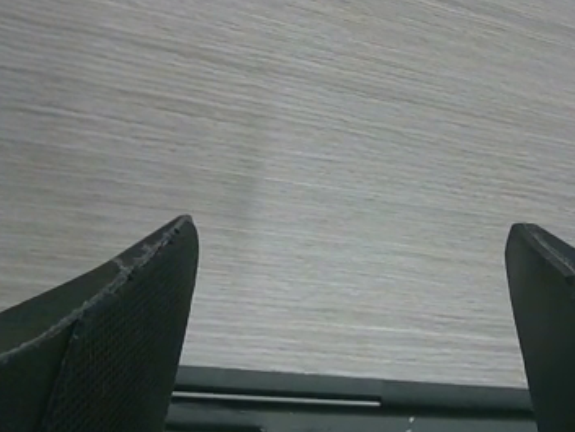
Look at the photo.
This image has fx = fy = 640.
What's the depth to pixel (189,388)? Approximately 35.1 cm.
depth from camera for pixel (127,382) Its depth is about 11.2 cm.
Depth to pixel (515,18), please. I'd say 37.8 cm.
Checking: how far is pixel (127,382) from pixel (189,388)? Best guess: 24.8 cm.
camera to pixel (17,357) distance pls Somewhere near 8.0 cm.
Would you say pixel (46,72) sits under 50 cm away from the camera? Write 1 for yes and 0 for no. 1
